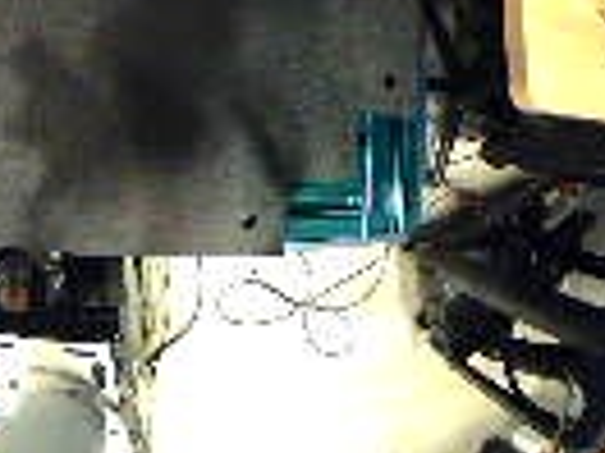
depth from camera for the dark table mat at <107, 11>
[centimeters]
15
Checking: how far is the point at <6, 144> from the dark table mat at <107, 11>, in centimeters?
9
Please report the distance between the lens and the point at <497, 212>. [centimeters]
129
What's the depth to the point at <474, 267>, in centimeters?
88
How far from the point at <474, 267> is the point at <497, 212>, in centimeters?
54
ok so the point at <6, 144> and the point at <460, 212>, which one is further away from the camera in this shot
point at <460, 212>
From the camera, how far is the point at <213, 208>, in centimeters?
20
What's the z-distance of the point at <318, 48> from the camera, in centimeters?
19
